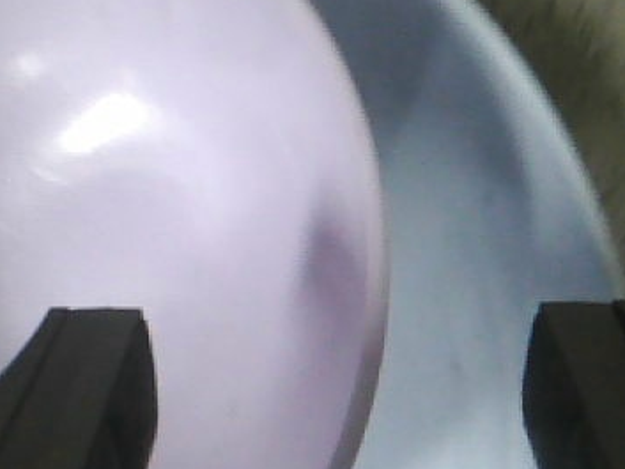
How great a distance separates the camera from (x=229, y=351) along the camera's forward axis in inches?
7.29

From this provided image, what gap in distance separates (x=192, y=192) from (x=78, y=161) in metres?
0.03

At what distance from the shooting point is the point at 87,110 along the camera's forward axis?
0.19 metres

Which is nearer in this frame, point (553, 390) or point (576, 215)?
point (553, 390)

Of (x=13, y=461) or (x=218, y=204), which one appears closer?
(x=13, y=461)

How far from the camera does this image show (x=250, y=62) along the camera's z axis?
0.495 feet

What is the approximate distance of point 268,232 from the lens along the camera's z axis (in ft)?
0.59

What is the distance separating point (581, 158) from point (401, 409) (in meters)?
0.06

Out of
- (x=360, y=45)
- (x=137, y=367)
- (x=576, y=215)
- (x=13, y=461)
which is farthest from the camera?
(x=360, y=45)

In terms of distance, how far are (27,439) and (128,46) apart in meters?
0.11

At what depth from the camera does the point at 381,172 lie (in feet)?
0.60

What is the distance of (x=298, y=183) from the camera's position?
16.9cm

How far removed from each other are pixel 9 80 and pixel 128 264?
0.152ft

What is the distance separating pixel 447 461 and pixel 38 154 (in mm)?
107

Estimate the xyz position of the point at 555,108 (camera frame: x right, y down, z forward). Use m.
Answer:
(0.052, -0.027, 0.185)

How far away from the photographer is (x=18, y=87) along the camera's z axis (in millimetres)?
184

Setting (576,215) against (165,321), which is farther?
(165,321)

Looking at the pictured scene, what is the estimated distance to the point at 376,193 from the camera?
136 mm

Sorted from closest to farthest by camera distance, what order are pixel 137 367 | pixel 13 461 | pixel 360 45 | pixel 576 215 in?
pixel 13 461 → pixel 137 367 → pixel 576 215 → pixel 360 45

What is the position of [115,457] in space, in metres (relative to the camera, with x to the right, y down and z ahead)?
(-0.020, 0.023, 0.094)

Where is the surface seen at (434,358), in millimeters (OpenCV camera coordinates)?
(25, 25, 180)

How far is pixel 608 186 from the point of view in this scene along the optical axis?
0.18m

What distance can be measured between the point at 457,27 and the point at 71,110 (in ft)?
0.28
